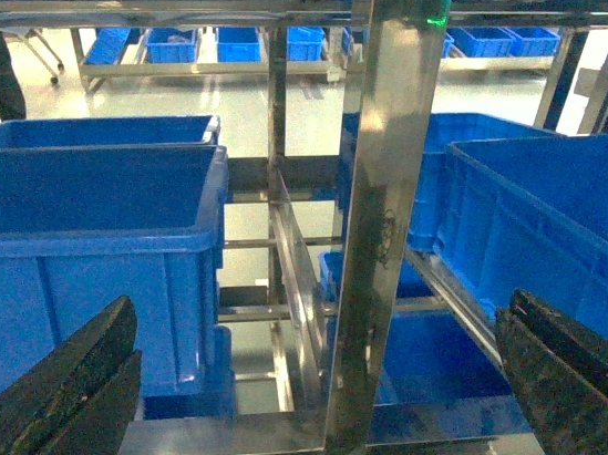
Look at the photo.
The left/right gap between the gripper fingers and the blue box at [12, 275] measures 8.9 in left.
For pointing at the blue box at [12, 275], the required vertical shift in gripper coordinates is down.
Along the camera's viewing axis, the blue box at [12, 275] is 14.1 in out.
